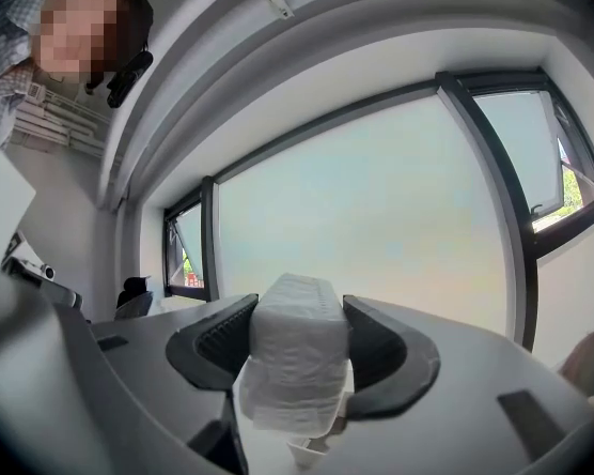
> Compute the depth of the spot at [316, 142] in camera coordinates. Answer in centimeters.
It's 80 centimeters away.
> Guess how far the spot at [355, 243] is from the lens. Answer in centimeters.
The camera is 70 centimeters from the spot at [355, 243].
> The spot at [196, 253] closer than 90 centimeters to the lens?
no
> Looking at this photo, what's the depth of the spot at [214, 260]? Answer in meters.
Roughly 1.07 meters.
